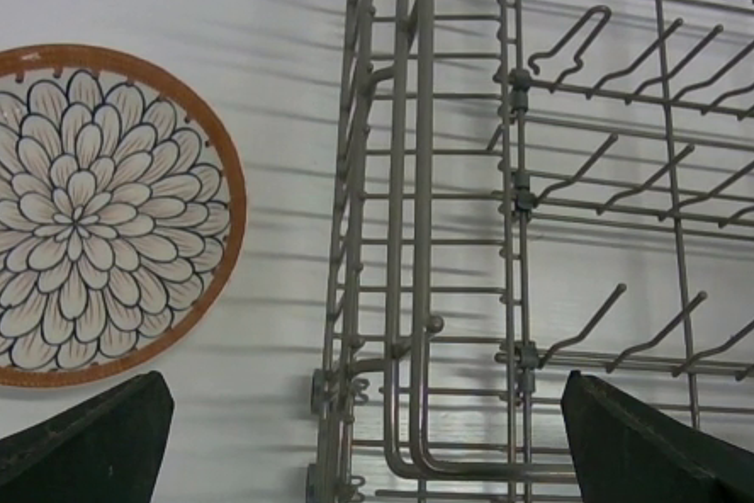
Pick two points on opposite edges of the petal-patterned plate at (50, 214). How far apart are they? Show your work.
True span ≈ 20.3 cm
Opposite edges: (16, 49), (82, 381)
Span in pixels = √((82 - 16)² + (381 - 49)²) = 338 px
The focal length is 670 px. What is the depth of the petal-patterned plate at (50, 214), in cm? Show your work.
Distance = focal length × true span / span in pixels = 670 × 20.3 / 338 = 40.2 cm
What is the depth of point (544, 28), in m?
0.480
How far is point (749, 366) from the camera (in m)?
0.434
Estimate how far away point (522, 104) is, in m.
0.434
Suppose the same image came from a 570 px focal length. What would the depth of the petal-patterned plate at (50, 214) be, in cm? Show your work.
Distance = focal length × true span / span in pixels = 570 × 20.3 / 338 = 34.2 cm
